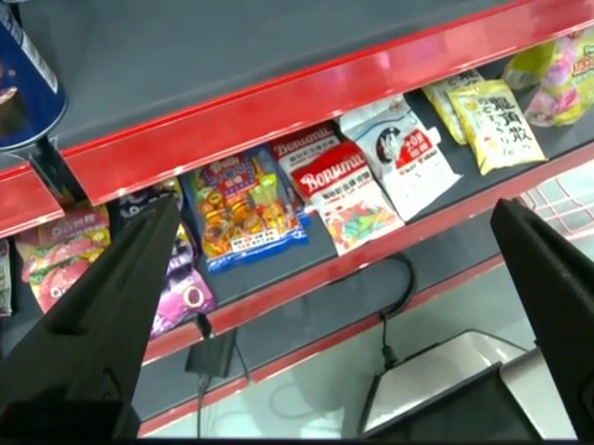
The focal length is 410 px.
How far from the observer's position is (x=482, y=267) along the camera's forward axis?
1.109 meters

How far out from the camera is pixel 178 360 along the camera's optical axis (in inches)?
36.98

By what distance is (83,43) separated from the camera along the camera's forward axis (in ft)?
0.965

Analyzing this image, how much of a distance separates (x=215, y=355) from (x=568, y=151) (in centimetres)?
85.2

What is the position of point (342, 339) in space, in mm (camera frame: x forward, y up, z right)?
(1043, -303, 116)

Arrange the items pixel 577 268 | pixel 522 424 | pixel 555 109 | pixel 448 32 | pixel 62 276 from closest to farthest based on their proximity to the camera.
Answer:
1. pixel 577 268
2. pixel 522 424
3. pixel 448 32
4. pixel 62 276
5. pixel 555 109

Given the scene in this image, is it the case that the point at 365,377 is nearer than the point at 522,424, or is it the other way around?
the point at 522,424

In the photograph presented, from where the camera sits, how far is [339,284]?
1062mm

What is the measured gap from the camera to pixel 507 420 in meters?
0.248

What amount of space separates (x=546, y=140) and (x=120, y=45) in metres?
0.774

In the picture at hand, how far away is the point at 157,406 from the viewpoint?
36.44 inches

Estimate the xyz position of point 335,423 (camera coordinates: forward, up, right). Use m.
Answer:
(1.018, -0.511, 0.098)

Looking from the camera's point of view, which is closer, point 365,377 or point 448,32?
point 448,32

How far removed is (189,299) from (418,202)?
0.410 metres

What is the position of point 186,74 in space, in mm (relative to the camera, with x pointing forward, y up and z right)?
(276, 99, -75)

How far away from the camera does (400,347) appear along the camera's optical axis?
3.549ft

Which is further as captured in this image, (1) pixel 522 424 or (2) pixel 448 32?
(2) pixel 448 32

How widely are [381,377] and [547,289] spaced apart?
2.727 feet

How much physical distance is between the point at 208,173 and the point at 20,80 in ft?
1.506

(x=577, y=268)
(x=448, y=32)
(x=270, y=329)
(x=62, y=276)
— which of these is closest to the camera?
(x=577, y=268)

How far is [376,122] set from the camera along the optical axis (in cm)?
71.7

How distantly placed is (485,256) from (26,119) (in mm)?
1108

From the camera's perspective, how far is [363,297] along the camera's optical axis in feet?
3.449
